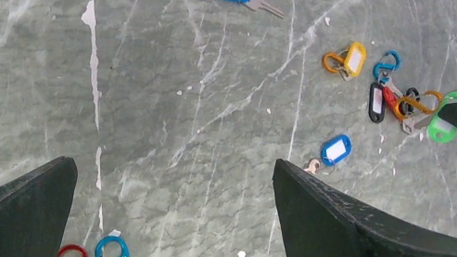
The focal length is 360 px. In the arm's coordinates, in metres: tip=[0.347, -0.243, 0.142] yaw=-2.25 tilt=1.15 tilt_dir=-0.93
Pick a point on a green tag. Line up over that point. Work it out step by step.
Green tag: at (446, 124)
Where the gripper would land: (105, 184)
Gap right in the picture ≈ 0.284 m
Gap up in the picture ≈ 0.058 m
Picture right, in the arm's axes = (cos(yaw), sin(yaw)) = (cos(-2.25), sin(-2.25)) = (-0.628, -0.778)
Picture up, in the arm's axes = (-sin(yaw), cos(yaw)) = (0.778, -0.628)
Move = gap right × picture right + gap up × picture up = 0.284 × (-0.628, -0.778) + 0.058 × (0.778, -0.628) = (-0.133, -0.257) m
Target = tip + move = (0.347, -0.243) + (-0.133, -0.257) = (0.214, -0.500) m
Distance to move = √((-0.133)² + (-0.257)²) = 0.289 m
Already lined up (within 0.02 m)? 0.289 ≥ 0.02, so no
